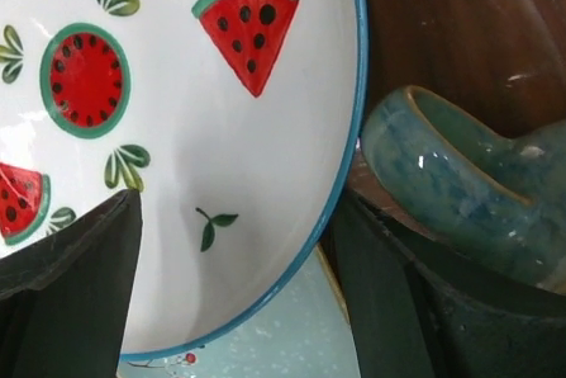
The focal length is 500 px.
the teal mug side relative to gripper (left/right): Right.
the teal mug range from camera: 10.6 cm.
